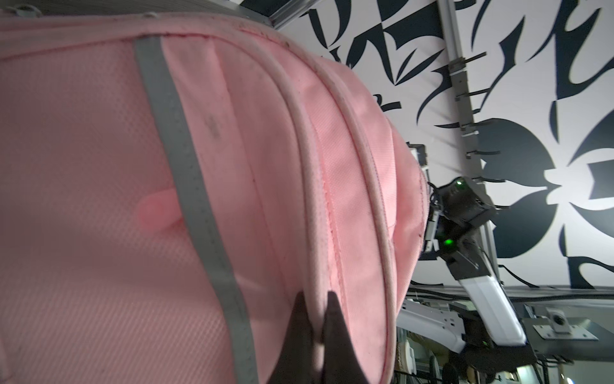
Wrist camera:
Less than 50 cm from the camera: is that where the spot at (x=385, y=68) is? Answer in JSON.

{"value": false}

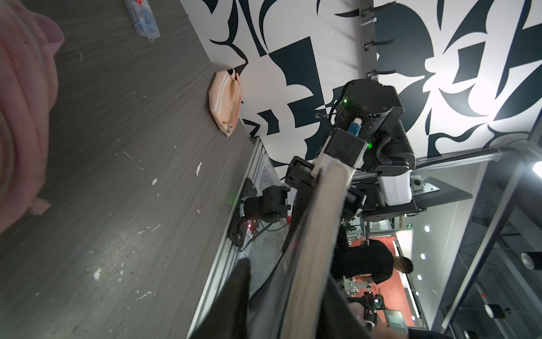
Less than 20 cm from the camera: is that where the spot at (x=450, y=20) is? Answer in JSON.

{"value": false}

